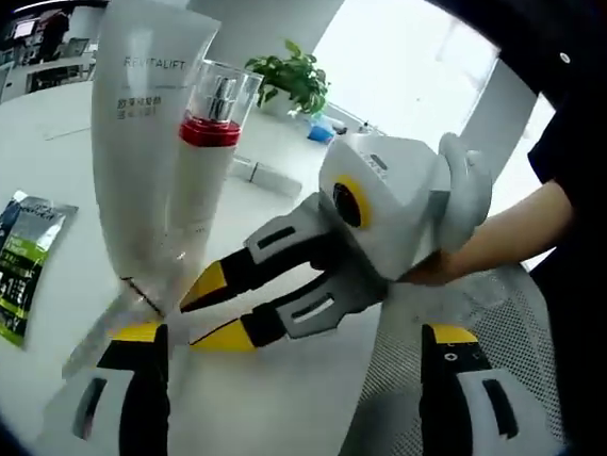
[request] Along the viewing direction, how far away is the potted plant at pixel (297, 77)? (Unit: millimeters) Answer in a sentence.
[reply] The potted plant at pixel (297, 77) sits about 768 millimeters away.
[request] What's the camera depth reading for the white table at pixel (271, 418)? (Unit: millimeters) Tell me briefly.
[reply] 115 millimeters from the camera.
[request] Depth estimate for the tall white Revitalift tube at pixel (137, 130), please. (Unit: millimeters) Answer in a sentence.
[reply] Its depth is about 70 millimeters.
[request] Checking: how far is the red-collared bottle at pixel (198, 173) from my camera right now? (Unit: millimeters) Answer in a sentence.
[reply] The depth is 118 millimeters.
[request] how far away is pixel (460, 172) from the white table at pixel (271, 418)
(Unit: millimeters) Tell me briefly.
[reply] Around 184 millimeters.
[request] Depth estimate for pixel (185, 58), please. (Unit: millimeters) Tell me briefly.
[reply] Approximately 67 millimeters.
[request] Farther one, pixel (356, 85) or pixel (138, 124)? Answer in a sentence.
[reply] Pixel (356, 85) is farther.
